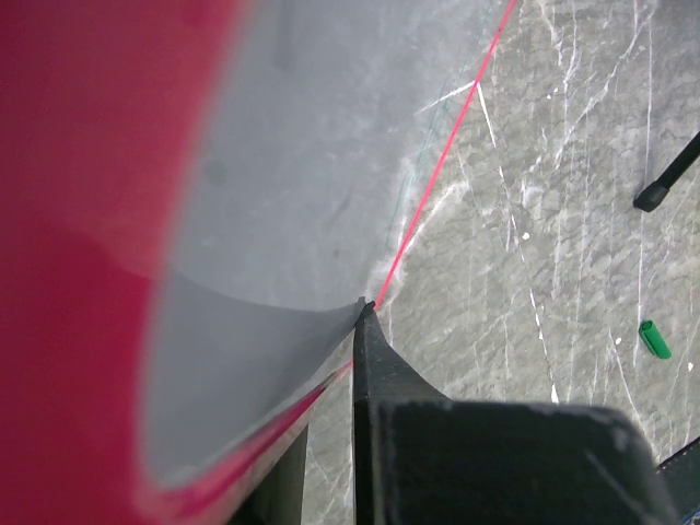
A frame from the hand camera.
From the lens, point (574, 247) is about 36.9 centimetres away.
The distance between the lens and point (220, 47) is 24.8 centimetres.
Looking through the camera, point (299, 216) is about 27.7 centimetres away.
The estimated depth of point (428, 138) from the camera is 31.7 centimetres.
